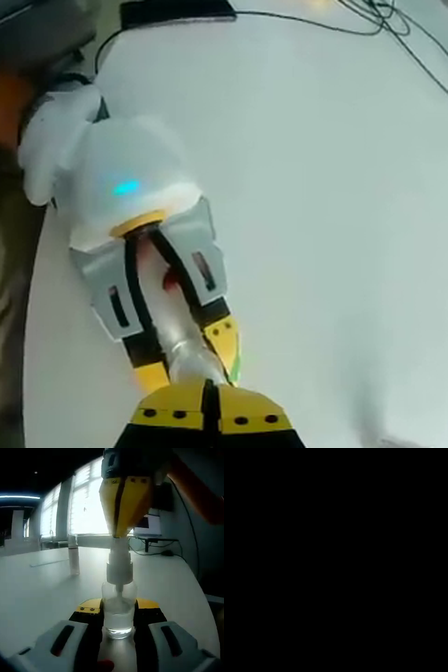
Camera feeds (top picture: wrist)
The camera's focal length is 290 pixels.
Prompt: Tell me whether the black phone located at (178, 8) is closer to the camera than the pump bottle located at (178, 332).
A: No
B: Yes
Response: A: No

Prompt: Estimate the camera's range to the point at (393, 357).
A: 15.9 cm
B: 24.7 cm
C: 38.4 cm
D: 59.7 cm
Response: B: 24.7 cm

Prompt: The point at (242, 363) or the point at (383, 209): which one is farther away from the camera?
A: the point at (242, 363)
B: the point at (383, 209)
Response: B: the point at (383, 209)

